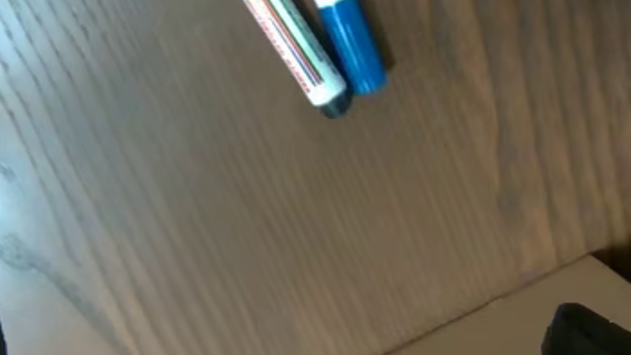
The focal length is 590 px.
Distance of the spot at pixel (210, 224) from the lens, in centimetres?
Seen from the camera, the spot at pixel (210, 224) lies at a depth of 25.5 cm.
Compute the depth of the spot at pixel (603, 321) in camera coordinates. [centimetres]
The spot at pixel (603, 321) sits 9.0 cm from the camera.
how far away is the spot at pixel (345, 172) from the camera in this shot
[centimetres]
The depth of the spot at pixel (345, 172) is 25.8 cm.
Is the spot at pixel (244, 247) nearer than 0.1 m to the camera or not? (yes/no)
no
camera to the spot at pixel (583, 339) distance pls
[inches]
The depth of the spot at pixel (583, 339) is 3.5 in.
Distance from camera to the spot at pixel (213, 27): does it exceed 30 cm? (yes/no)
no
